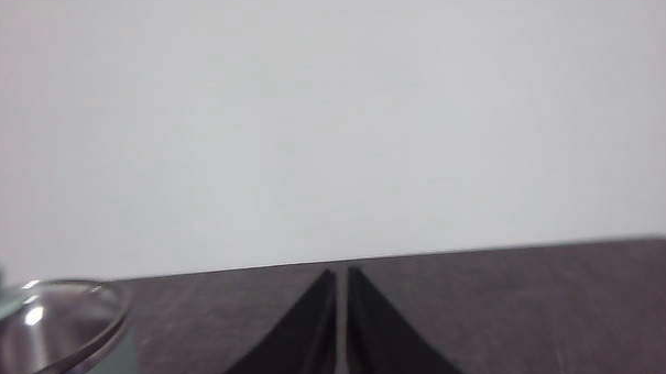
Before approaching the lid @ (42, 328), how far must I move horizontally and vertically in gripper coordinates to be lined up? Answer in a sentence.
Move the gripper 19.4 cm to the left and 14.4 cm down.
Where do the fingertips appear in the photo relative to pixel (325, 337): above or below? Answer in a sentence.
In the photo, the fingertips are above pixel (325, 337).
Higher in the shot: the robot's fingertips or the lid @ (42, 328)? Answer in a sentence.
In the shot, the robot's fingertips appear higher than the lid @ (42, 328).
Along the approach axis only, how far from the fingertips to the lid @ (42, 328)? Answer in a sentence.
The remaining forward travel before the fingers are even with the lid @ (42, 328) is 16.2 cm.
